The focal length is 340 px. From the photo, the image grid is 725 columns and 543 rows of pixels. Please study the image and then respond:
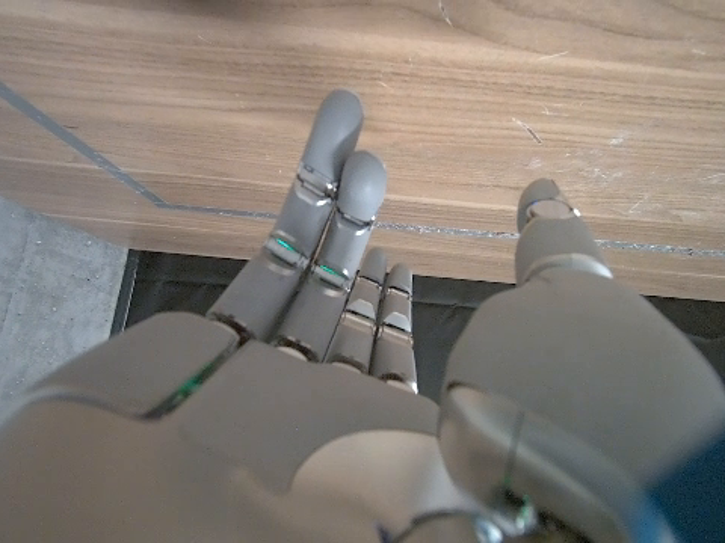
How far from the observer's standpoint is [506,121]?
8.81 inches

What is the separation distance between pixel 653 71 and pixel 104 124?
1.210 ft

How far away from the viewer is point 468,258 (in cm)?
52.1

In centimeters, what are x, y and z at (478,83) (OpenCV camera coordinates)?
(6.8, -10.1, 19.7)

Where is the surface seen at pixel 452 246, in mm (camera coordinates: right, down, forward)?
(130, -32, 480)

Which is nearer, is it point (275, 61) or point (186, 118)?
point (275, 61)

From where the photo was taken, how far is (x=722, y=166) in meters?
0.24

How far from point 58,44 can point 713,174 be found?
452 mm

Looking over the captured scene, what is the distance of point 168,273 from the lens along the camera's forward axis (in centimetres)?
68.6

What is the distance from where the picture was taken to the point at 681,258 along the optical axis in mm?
436

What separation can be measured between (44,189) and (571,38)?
0.54 metres

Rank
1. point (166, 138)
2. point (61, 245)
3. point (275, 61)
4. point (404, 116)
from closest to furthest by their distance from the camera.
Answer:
point (275, 61) < point (404, 116) < point (166, 138) < point (61, 245)

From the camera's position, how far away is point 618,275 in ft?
1.77

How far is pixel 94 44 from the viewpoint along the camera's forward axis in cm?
20.1

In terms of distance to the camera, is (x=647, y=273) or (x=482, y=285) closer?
(x=647, y=273)

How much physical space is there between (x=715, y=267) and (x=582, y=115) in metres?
0.45

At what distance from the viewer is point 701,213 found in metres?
0.32

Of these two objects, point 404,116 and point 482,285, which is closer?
point 404,116

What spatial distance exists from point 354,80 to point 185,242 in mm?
479

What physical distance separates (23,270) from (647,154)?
74.5cm

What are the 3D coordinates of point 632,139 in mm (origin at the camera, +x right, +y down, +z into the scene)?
(186, -84, 228)

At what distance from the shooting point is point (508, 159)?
263 millimetres

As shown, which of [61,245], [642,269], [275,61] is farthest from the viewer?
[61,245]
